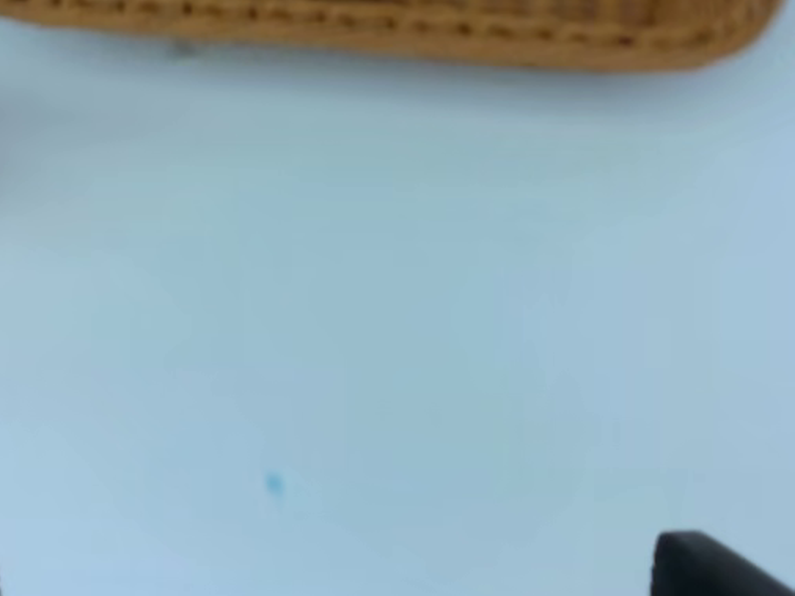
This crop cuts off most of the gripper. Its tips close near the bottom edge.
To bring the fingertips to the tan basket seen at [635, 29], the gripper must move 12 cm right, 5 cm up and 26 cm forward.
